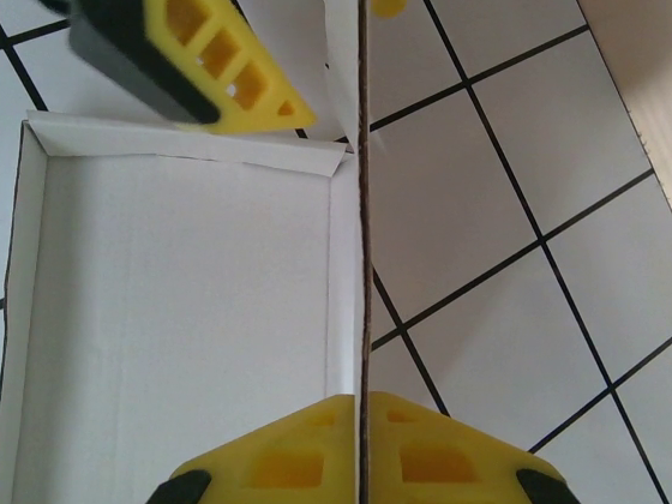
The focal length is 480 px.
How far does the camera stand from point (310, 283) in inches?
9.23

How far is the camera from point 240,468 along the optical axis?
0.214ft

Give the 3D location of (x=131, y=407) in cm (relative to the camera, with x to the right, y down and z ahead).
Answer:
(-9.0, 6.9, 21.2)

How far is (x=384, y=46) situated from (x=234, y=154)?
10.2 centimetres

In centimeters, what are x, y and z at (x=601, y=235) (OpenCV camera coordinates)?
(16.2, -1.0, 28.2)

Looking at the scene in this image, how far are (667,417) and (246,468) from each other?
0.321 meters

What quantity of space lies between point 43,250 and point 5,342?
41 mm

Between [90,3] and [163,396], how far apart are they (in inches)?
6.72

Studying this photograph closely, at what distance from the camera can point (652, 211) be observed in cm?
29.2

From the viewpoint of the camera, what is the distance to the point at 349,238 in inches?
9.06

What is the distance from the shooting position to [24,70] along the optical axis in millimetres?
207

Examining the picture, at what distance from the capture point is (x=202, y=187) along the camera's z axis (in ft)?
0.732

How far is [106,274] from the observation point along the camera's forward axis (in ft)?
0.695

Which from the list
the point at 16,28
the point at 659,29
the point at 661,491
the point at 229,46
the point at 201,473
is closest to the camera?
the point at 201,473

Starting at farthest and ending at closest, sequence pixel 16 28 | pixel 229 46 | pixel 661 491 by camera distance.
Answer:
pixel 661 491, pixel 16 28, pixel 229 46

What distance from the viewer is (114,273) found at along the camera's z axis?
0.213 m

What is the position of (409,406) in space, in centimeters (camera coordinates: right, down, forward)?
(1.3, 2.7, 8.4)

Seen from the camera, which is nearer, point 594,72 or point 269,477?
point 269,477

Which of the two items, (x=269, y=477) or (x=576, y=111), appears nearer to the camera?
(x=269, y=477)

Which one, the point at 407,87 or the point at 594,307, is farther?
the point at 594,307

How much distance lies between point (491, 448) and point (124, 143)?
19.7 centimetres

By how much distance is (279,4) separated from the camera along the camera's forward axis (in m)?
0.237

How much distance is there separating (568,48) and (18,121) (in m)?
0.297
